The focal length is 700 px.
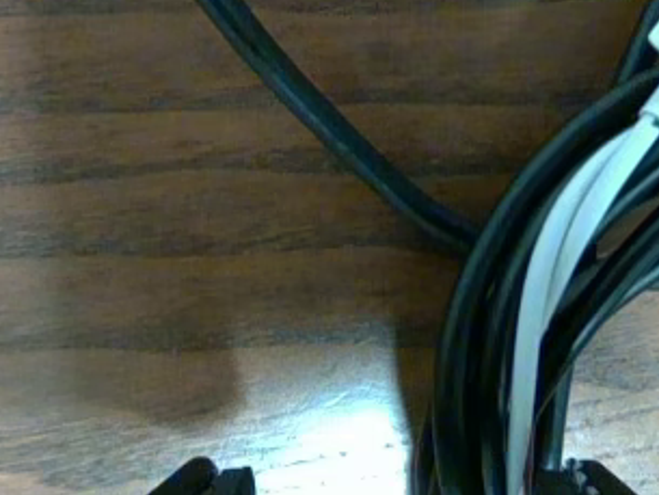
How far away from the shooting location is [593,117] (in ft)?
0.285

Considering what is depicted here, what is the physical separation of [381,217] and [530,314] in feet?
0.095

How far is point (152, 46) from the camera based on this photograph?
0.099 m

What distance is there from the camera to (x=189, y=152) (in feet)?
0.334

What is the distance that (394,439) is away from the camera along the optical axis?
0.112 meters

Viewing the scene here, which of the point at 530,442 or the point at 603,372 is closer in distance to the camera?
the point at 530,442

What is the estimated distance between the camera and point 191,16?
0.098m

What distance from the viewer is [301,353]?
10.8 cm

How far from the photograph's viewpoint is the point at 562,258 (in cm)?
8.3

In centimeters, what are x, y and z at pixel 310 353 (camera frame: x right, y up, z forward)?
(-0.3, -1.6, 10.8)

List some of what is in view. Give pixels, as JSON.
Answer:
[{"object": "cables", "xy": [565, 297]}]

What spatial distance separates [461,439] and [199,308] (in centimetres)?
4.3

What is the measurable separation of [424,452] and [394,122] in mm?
51

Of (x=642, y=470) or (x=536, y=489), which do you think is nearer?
(x=536, y=489)

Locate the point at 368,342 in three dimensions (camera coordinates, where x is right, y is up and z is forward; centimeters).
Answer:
(0.6, -1.5, 10.8)

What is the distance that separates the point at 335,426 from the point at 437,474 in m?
0.022

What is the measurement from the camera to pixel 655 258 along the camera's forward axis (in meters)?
0.085
